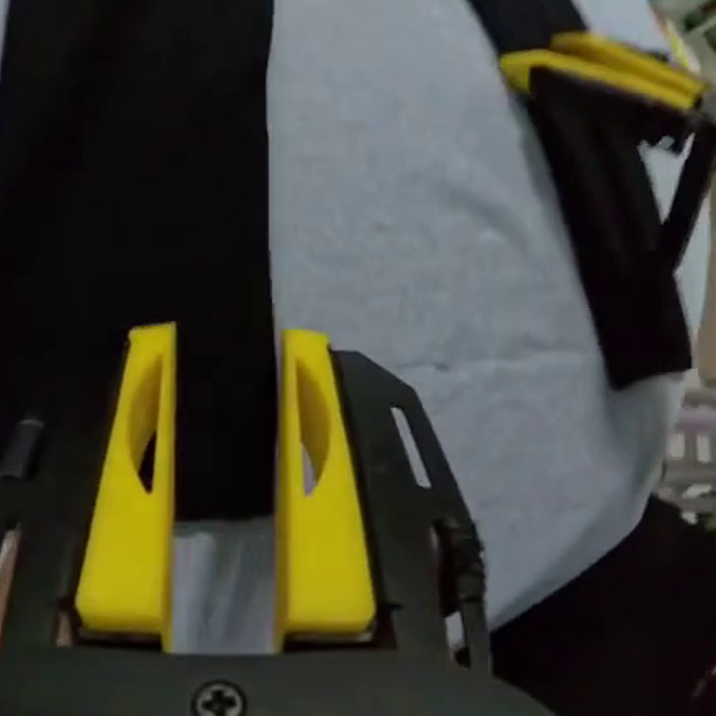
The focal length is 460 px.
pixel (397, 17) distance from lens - 26 centimetres
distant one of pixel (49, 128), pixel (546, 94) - pixel (546, 94)
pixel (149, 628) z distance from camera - 6 centimetres
